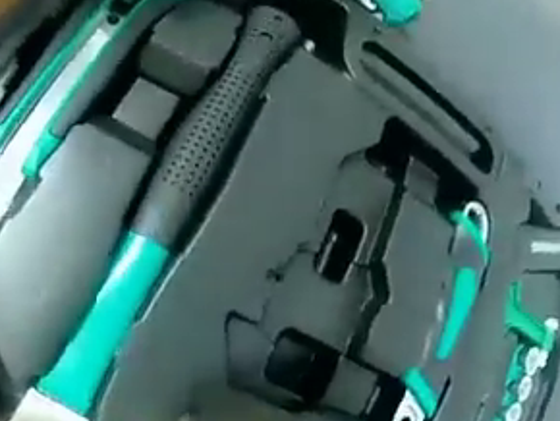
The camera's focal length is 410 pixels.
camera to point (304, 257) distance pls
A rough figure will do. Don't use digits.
seventeen centimetres
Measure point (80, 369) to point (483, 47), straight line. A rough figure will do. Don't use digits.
thirty-eight centimetres
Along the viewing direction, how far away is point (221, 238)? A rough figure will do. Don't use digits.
fifteen centimetres
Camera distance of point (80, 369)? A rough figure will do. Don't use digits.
twelve centimetres
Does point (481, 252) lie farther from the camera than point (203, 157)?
yes
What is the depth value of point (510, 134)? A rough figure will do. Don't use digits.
thirty centimetres
